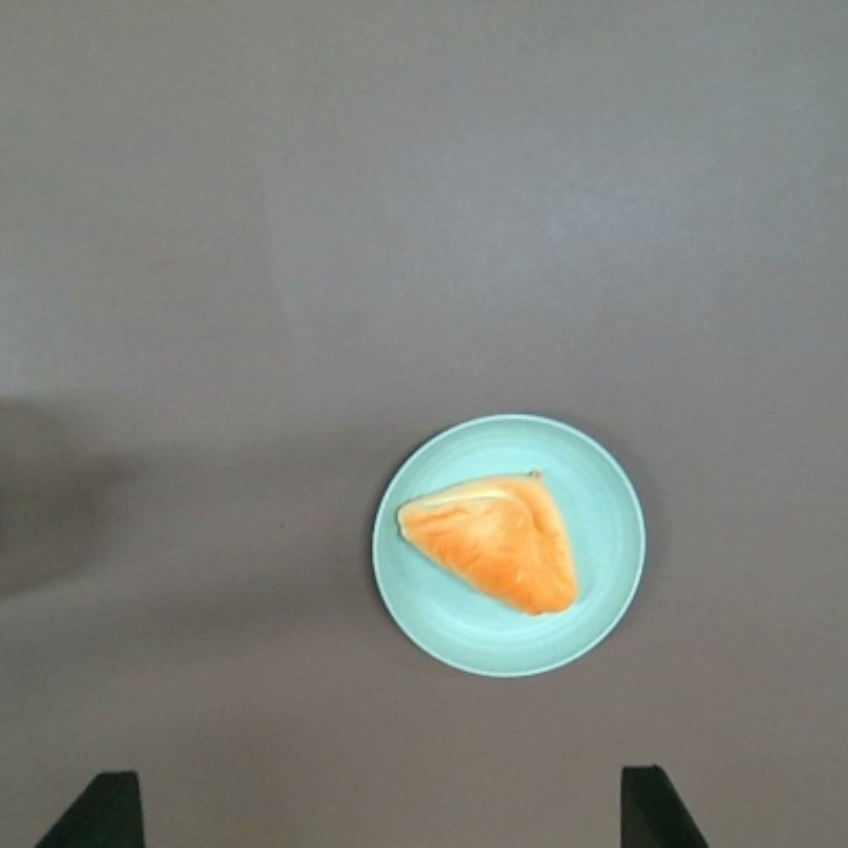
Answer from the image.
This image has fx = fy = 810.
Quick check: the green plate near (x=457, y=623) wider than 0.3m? No
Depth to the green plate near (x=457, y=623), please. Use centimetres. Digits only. 61.4
